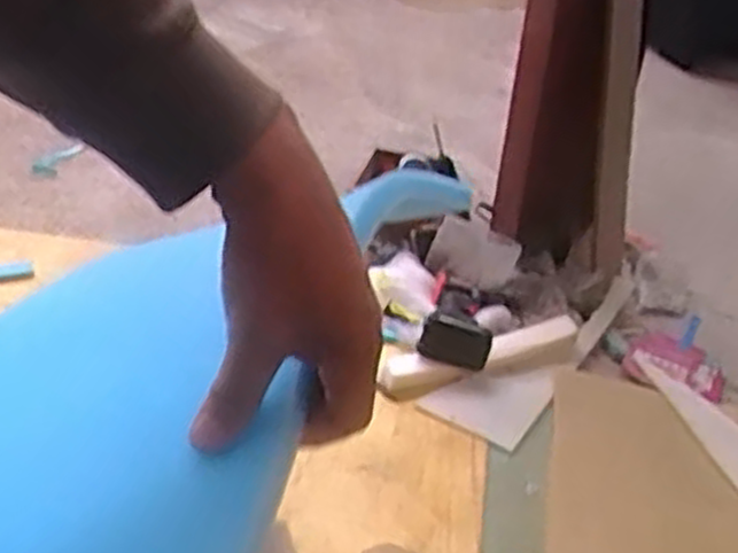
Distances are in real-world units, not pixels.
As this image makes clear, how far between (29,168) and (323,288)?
178.6 centimetres

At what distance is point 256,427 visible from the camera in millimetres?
454

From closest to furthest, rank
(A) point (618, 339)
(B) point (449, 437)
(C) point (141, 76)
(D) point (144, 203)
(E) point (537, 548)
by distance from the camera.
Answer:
(C) point (141, 76) < (E) point (537, 548) < (B) point (449, 437) < (A) point (618, 339) < (D) point (144, 203)

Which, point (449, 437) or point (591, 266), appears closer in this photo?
point (449, 437)

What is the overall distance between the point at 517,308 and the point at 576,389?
0.621ft

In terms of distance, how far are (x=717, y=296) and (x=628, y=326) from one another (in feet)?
0.509

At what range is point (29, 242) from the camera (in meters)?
1.771

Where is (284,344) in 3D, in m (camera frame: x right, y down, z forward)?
(-0.040, 0.032, 0.436)

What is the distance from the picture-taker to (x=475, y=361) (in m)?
1.463

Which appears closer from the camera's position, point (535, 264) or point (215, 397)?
point (215, 397)

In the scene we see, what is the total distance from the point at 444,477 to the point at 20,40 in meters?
1.040

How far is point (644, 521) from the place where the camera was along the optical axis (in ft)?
4.198

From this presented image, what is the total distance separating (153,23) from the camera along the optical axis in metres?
0.377

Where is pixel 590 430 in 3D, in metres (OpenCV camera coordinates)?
(0.329, 0.229, 1.365)

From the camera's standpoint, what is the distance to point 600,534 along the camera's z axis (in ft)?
4.179

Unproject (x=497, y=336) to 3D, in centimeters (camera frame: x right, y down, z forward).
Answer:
(20.9, 9.8, 149.4)

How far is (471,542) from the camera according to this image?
120.5 cm

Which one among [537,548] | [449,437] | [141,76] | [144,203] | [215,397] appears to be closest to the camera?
[141,76]

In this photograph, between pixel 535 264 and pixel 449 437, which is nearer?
pixel 449 437

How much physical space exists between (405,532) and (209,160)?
36.08 inches

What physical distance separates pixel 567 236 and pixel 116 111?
1.422m

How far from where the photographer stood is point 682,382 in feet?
4.706

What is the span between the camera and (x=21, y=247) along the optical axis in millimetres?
1759
